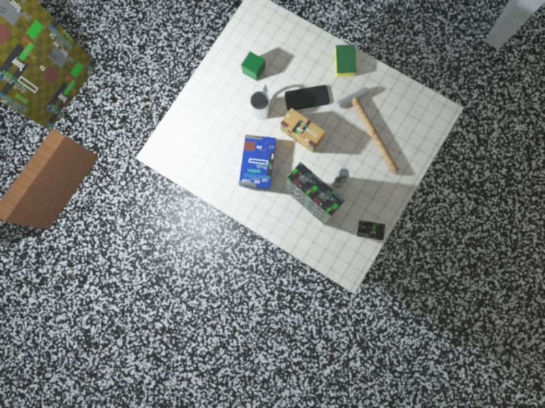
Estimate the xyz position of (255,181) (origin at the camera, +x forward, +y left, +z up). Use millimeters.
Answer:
(1361, 56, 73)

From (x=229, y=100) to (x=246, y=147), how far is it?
189 mm

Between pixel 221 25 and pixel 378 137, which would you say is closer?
pixel 378 137

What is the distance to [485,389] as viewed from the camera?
2.03 meters

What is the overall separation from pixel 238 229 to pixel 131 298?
2.094 feet

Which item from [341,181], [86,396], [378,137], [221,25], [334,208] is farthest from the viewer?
[221,25]

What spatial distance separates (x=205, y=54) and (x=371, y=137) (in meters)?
1.31

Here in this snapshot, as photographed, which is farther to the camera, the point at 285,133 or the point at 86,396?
the point at 86,396

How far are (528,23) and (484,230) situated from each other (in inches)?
45.95

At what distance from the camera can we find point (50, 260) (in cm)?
218.5

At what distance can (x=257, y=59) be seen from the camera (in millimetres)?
1402

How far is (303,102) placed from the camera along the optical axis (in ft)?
4.68

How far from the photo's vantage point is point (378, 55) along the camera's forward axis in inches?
90.45

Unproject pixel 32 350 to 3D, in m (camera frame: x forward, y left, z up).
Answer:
(2.119, 1.199, -0.733)

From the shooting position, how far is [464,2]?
2328mm

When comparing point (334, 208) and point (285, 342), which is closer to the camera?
point (334, 208)

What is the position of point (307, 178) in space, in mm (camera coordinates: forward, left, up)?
(1172, -97, 71)

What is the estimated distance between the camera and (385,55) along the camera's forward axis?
7.533 ft

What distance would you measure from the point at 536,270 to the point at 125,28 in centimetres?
251.3

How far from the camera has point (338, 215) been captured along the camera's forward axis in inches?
54.14

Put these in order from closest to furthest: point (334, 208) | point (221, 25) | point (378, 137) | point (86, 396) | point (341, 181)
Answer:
point (334, 208) < point (341, 181) < point (378, 137) < point (86, 396) < point (221, 25)

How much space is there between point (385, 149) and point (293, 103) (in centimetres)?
34.0

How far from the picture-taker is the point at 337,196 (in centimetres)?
116.2
